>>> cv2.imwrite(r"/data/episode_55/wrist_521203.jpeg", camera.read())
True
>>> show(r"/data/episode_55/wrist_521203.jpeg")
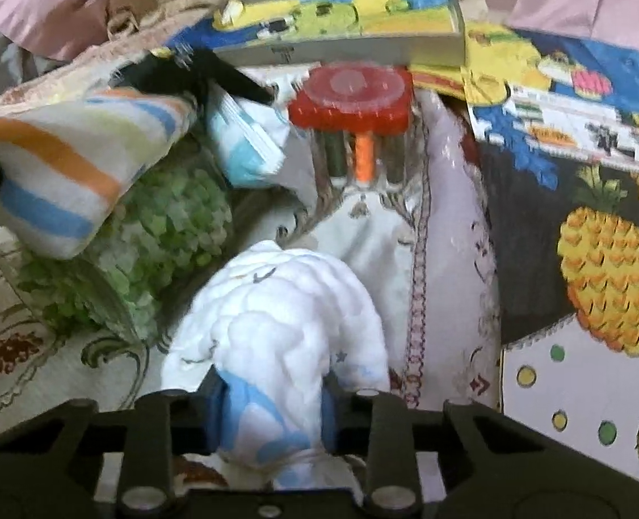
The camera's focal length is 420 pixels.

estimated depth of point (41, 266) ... 223 mm
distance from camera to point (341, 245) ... 278 mm
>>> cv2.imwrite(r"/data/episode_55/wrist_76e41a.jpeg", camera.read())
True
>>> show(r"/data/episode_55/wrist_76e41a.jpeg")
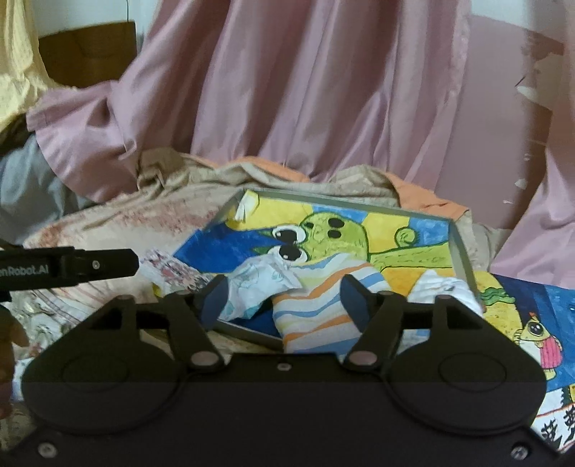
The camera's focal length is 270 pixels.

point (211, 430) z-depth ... 37 mm
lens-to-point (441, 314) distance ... 72 mm
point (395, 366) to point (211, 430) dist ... 41 mm
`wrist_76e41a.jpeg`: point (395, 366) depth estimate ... 52 mm
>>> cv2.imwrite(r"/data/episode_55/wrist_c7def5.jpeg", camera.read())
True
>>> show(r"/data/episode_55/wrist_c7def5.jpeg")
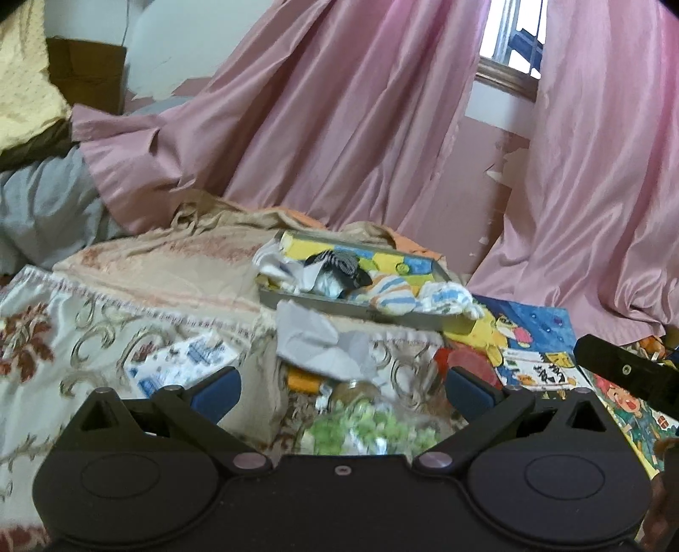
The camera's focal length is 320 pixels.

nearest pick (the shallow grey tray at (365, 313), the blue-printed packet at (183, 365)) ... The blue-printed packet
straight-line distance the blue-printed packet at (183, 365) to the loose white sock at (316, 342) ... 140 mm
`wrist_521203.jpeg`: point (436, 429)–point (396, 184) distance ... 251 mm
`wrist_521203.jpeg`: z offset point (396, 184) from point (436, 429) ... 230 mm
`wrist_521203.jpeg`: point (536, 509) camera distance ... 49 mm
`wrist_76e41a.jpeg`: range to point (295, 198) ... 461 mm
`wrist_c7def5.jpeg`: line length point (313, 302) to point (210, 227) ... 358 mm
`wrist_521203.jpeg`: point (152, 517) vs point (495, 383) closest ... Point (152, 517)
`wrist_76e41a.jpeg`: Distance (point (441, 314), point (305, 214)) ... 390 mm
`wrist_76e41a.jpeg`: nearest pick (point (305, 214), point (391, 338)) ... Point (391, 338)
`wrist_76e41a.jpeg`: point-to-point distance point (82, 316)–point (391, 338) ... 379 mm
